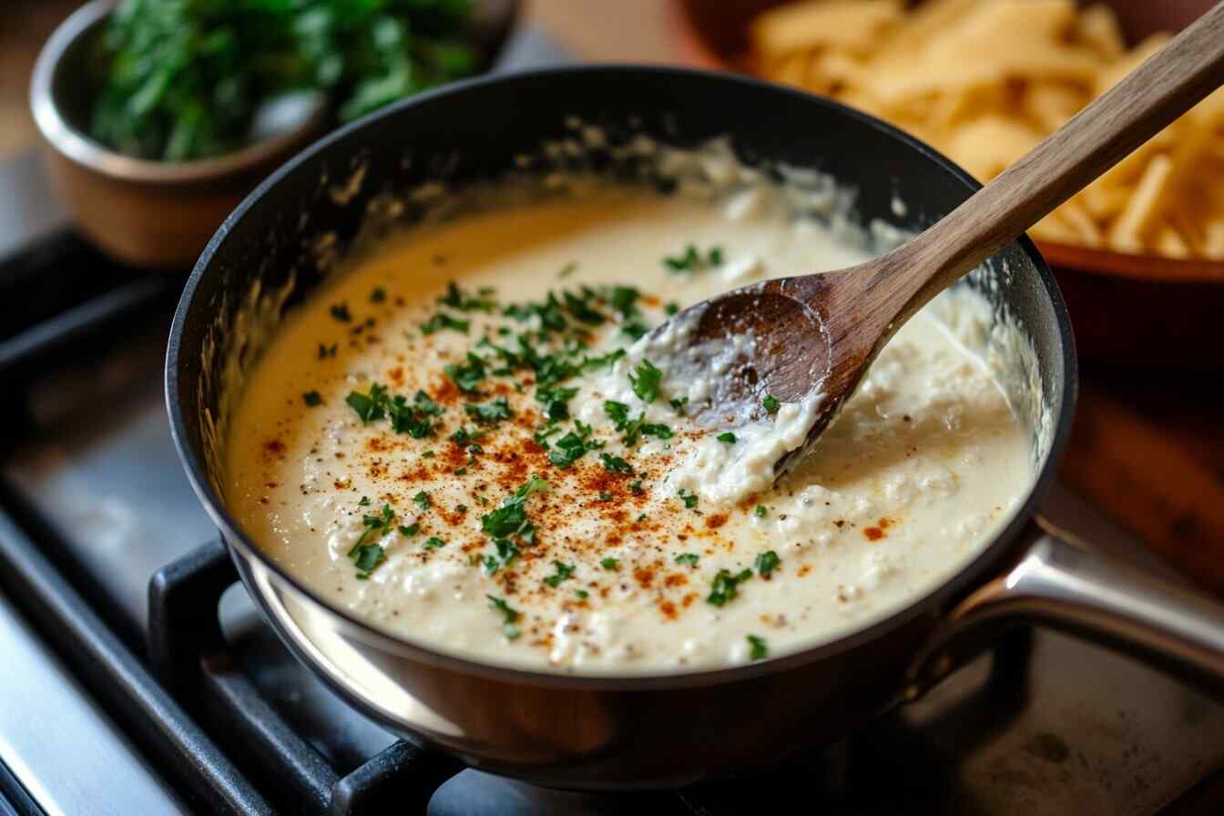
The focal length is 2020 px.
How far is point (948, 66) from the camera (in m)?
0.698
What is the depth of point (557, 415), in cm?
56.3
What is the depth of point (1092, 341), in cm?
64.3
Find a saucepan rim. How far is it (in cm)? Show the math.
Location: (618, 681)
Edge pixels: (171, 400), (1065, 437)
Size in the image = sqrt((1065 - 171)^2 + (437 - 400)^2) = 895 px
Physical size ≈ 20.0 cm
Distance = focal length * physical size / size in the image = 2020 * 20.0 / 895 = 45.1 cm
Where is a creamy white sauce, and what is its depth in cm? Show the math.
Location: (591, 516)
Edge pixels: (230, 437), (1025, 474)
Size in the image = sqrt((1025 - 230)^2 + (474 - 437)^2) = 796 px
Physical size ≈ 21.4 cm
Distance = focal length * physical size / size in the image = 2020 * 21.4 / 796 = 54.3 cm
